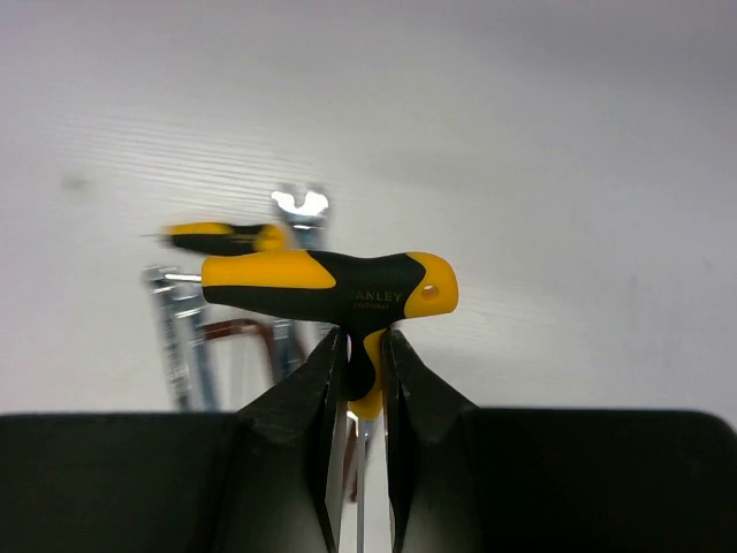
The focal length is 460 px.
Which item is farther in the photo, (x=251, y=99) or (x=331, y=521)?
(x=251, y=99)

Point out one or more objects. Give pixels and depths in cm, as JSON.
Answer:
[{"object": "yellow-and-black T-handle screwdriver", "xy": [334, 288], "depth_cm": 13.1}]

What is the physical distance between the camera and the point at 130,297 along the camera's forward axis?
31.3 cm

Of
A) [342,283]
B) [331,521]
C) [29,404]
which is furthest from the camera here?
[29,404]

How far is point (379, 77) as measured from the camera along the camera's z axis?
0.328 meters

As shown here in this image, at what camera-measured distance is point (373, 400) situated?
14.1 centimetres

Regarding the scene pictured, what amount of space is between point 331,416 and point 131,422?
5.3 cm

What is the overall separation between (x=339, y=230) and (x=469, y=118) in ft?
0.410

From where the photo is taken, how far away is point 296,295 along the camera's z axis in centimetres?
13.2

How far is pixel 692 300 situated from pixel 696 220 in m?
0.057

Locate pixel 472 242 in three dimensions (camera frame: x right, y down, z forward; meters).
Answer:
(0.076, -0.023, 0.319)

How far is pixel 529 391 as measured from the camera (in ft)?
1.019

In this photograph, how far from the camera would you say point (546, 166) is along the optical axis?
32.4cm

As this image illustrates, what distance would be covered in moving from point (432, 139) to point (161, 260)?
20.9 centimetres

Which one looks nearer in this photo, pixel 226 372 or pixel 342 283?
pixel 342 283

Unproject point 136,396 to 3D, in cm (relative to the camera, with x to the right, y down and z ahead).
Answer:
(-15.5, 8.3, 30.7)

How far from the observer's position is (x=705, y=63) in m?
0.333

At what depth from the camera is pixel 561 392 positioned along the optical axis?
31.1cm
